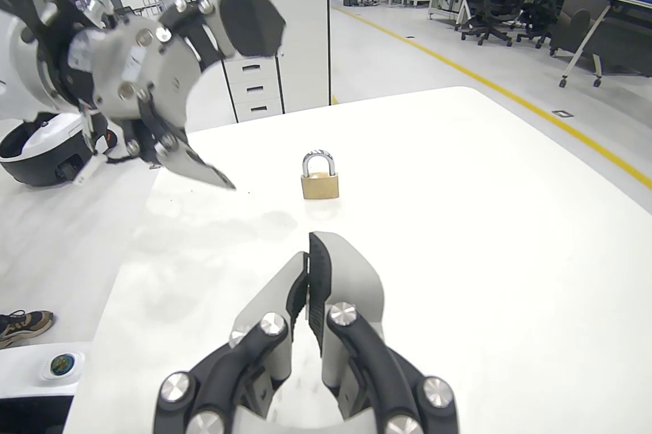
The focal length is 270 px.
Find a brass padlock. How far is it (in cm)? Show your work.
Pixel: (320, 186)
Edge pixels: (302, 175), (336, 173)
Apparent size = √((336 − 302)² + (175 − 173)²) = 34 px
True size ≈ 3.9 cm
Distance from the camera = focal length × true size ÷ apparent size = 270 × 3.9 ÷ 34 = 31.0 cm
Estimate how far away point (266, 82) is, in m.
1.819
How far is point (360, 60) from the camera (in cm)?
308.5
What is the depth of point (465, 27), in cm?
364.6
